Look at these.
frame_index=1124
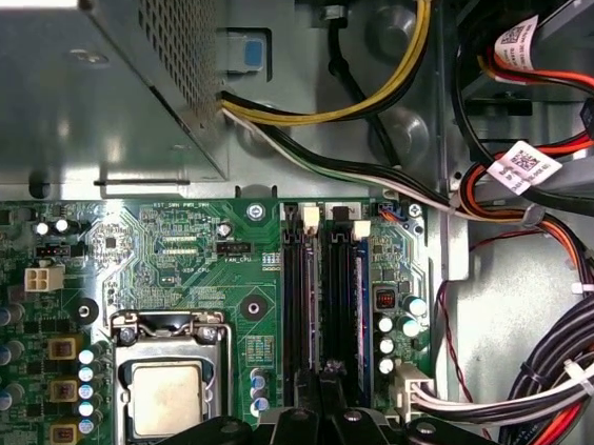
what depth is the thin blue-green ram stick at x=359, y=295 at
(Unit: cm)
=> 17.6 cm from the camera.
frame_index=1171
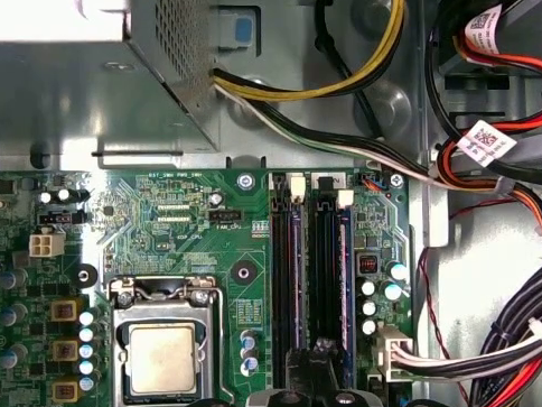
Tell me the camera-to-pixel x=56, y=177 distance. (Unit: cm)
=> Its depth is about 20.9 cm.
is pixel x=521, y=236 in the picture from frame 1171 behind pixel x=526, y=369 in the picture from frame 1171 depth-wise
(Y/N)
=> Y
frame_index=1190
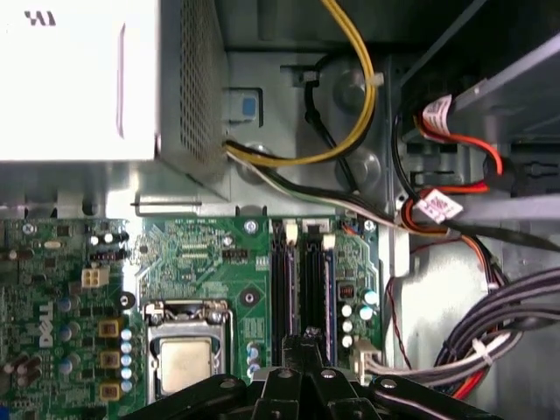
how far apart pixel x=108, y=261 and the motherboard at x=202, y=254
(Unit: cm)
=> Looks like 5.6 cm.
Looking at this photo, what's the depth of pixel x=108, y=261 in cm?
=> Looks like 20.7 cm.
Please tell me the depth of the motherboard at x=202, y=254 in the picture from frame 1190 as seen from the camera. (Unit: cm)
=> Somewhere near 21.0 cm.
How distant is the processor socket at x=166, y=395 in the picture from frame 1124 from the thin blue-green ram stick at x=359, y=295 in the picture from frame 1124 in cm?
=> approx 9.3 cm
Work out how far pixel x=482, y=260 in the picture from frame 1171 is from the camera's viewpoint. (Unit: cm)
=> Estimated at 23.0 cm.
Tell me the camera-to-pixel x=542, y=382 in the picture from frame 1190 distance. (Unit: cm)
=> The depth is 23.6 cm.
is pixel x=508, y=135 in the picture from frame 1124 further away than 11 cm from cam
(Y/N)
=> Y
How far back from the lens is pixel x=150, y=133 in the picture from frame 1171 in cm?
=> Its depth is about 16.5 cm.
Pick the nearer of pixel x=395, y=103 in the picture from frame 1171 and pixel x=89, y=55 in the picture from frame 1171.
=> Pixel x=89, y=55 in the picture from frame 1171 is nearer the lens.
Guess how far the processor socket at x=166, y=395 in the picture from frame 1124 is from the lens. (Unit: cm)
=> It's about 17.7 cm away.
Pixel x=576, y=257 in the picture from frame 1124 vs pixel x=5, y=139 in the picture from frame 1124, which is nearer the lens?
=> That's pixel x=5, y=139 in the picture from frame 1124.
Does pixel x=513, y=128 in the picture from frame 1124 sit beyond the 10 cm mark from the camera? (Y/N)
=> Y
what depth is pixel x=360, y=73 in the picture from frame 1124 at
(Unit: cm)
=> That's 20.5 cm.
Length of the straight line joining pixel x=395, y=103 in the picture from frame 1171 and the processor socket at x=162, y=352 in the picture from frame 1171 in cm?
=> Approximately 16.5 cm.
